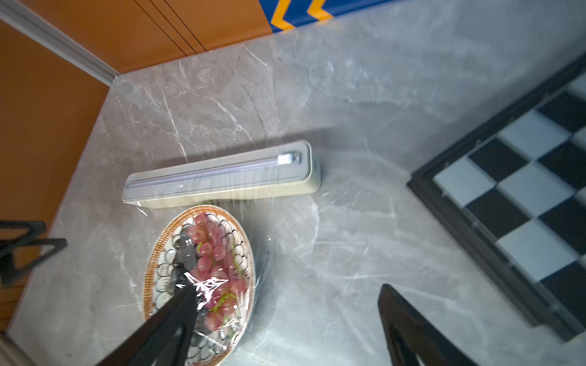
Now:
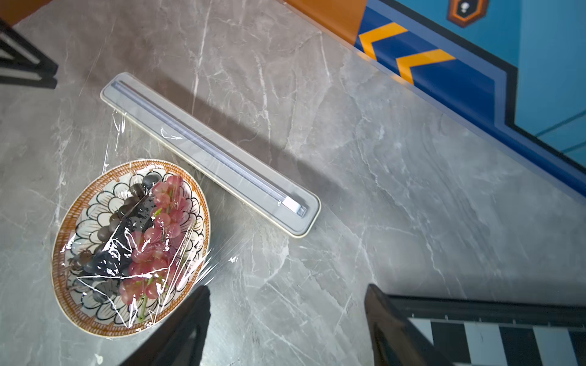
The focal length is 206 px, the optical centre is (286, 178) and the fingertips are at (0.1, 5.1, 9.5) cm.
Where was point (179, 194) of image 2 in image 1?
[210, 226]
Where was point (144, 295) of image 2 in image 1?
[225, 314]
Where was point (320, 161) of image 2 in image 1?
[298, 124]
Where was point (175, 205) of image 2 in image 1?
[211, 235]
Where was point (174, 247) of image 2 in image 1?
[228, 266]
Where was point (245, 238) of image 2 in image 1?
[277, 222]
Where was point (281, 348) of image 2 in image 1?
[360, 285]
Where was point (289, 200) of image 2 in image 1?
[281, 157]
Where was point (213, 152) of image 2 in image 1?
[210, 173]
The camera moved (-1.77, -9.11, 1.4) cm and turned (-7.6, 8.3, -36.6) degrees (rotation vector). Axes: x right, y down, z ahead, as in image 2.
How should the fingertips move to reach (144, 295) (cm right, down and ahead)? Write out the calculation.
Same point in image 1: (225, 314)
Lens distortion: small
Corrected for the turn = (225, 314) rotated by (7.6, -8.3, 36.6) degrees = (134, 217)
Disparity in y = 217 - 295 = -78 px
Pixels from centre = 217 - 178 = 39 px
Depth = (focal length × move down - pixels from centre × move ahead) / disparity = (206 × (-9.11) - 39 × 1.4) / (-78) = (-1876.66 - 54.6) / (-78) = -1931.26 / (-78) = 24.8 cm
Right of the camera ≈ -17.2 cm
Down from the camera ≈ 13.2 cm
Offset = (right, down, depth) - fingertips = (-17.2, 13.2, 24.8) - (0.1, 5.1, 9.5) = (-17.3, 8.1, 15.3) cm
If I closed now, would that point be between the fingertips? no
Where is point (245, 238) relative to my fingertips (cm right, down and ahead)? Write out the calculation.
Same point in image 1: (277, 222)
Lens distortion: small
Corrected for the turn = (277, 222) rotated by (7.6, -8.3, 36.6) degrees = (233, 173)
Disparity in y = 173 - 238 = -65 px
Pixels from centre = 173 - 178 = -5 px
Depth = (focal length × move down - pixels from centre × move ahead) / disparity = (206 × (-9.11) - (-5) × 1.4) / (-65) = (-1876.66 - (-7)) / (-65) = -1869.66 / (-65) = 28.8 cm
Right of the camera ≈ -5.8 cm
Down from the camera ≈ 7.8 cm
Offset = (right, down, depth) - fingertips = (-5.8, 7.8, 28.8) - (0.1, 5.1, 9.5) = (-5.9, 2.7, 19.3) cm
If I closed now, would that point be between the fingertips? no
